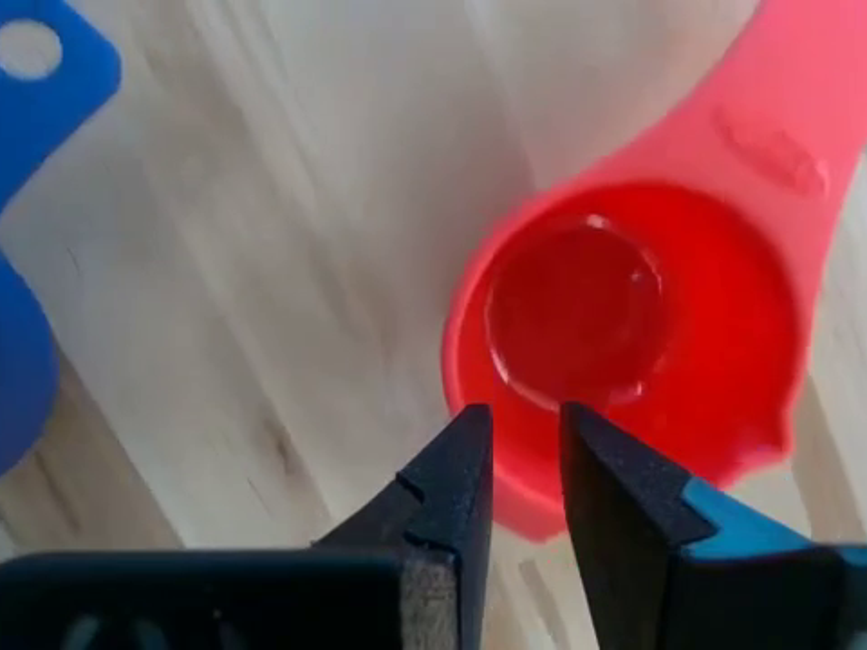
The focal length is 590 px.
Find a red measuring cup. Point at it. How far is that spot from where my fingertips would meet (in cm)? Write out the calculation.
Where the fingertips would meet: pixel (531, 426), depth ≈ 10.9 cm
Red measuring cup: pixel (638, 289), depth ≈ 16.1 cm
Forward = object depth - fingertip depth = 16.1 - 10.9 = 5.2 cm
Right of the fingertips ≈ 3.4 cm
Down from the fingertips ≈ -2.9 cm
Distance = √(forward² + right² + down²) = √(5.2² + 3.4² + (-2.9)²) = 6.9 cm
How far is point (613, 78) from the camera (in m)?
0.150
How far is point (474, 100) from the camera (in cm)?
14.9
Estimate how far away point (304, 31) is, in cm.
14.3
